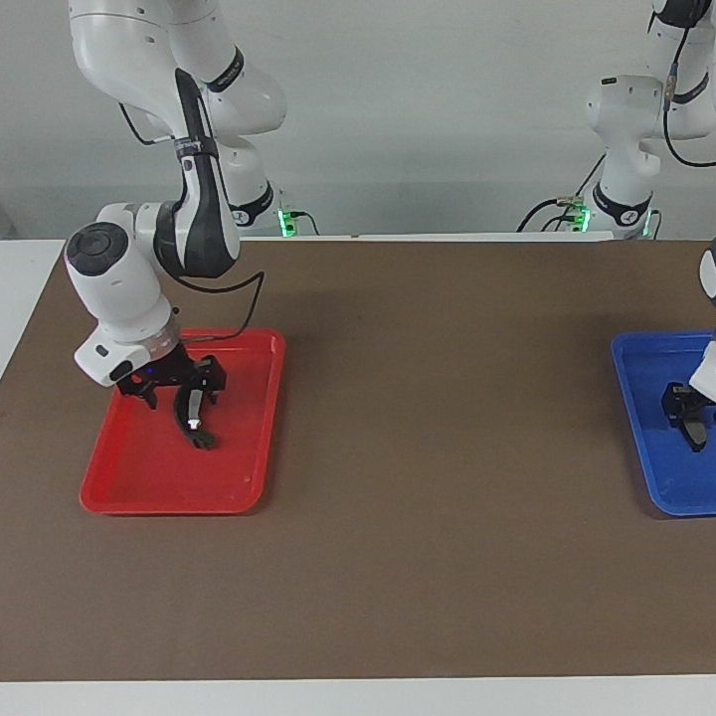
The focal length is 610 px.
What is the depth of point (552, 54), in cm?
159.1
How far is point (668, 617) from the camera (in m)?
0.830
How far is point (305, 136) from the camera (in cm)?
175.8
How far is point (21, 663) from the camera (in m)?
0.783
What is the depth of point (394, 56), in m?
1.570
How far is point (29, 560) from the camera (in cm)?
85.7
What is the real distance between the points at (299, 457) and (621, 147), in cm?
84.2
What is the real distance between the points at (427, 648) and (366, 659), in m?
0.080
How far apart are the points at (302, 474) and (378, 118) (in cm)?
114.7
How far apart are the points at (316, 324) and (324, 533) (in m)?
0.390
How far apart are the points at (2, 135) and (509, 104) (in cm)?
141.5
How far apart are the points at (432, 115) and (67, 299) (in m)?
1.060
